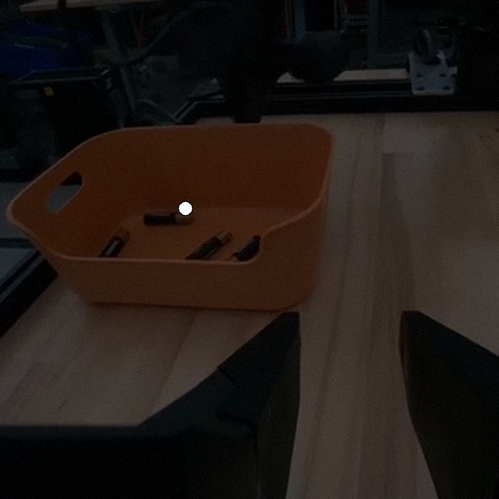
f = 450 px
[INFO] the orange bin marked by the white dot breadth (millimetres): 205
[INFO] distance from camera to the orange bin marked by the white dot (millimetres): 405
